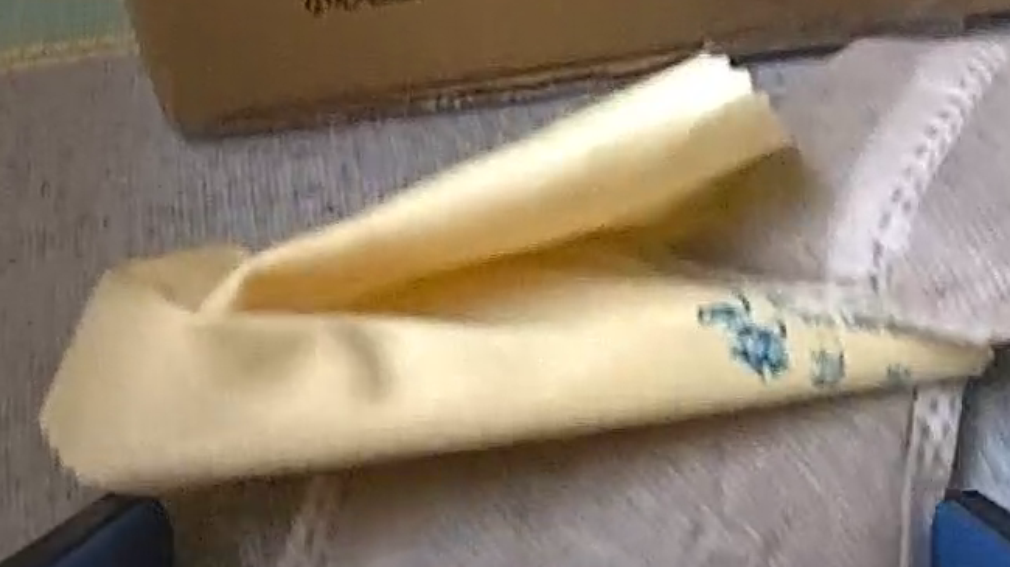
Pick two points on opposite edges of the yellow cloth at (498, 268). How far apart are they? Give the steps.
True size ≈ 3.5 cm
Endpoints: (482, 156), (523, 438)
Size in pixels = √((523 - 482)² + (438 - 156)²) = 285 px
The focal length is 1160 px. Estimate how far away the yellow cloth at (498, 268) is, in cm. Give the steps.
Distance from the camera = focal length · true size / size in pixels = 1160 · 3.5 / 285 = 14.2 cm
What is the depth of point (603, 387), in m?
0.134
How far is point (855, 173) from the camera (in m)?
0.162
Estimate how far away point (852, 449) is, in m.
0.142
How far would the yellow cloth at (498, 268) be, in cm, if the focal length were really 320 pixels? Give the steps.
Distance from the camera = focal length · true size / size in pixels = 320 · 3.5 / 285 = 3.9 cm
